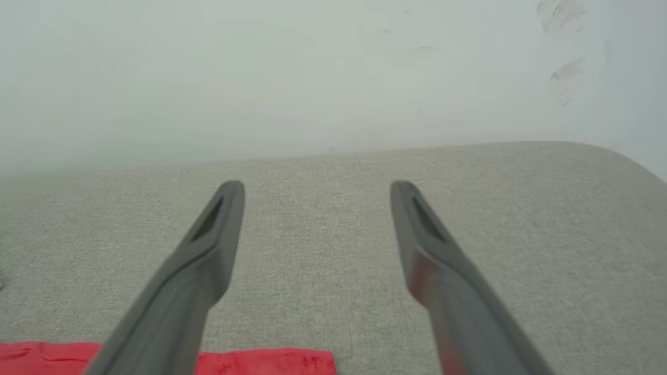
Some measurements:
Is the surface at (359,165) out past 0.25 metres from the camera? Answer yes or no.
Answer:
Yes
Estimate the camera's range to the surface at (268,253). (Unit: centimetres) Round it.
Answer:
30
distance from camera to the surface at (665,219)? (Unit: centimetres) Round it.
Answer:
32
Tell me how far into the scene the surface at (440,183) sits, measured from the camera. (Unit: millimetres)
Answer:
374
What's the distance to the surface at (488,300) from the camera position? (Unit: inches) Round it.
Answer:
3
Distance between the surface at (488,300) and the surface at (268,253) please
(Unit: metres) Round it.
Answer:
0.25
